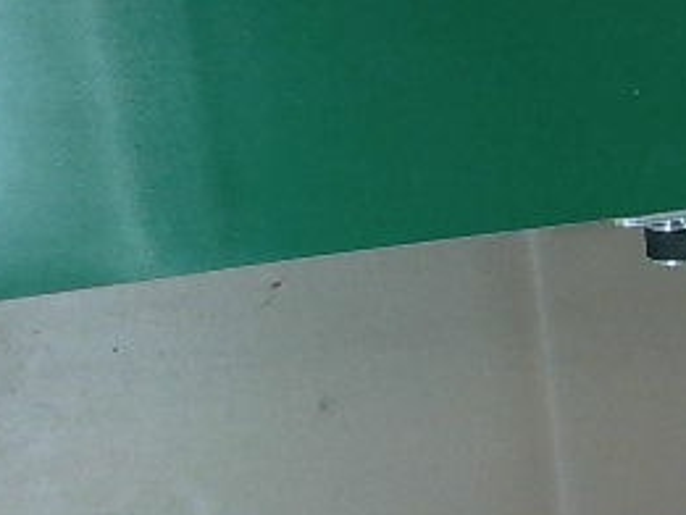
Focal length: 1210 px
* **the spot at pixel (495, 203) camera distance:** 38 cm
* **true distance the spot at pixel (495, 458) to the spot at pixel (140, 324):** 15 cm
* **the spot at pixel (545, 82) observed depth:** 37 cm
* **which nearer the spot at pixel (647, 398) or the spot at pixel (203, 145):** the spot at pixel (203, 145)
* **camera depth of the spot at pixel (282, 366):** 48 cm
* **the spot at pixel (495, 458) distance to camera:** 49 cm
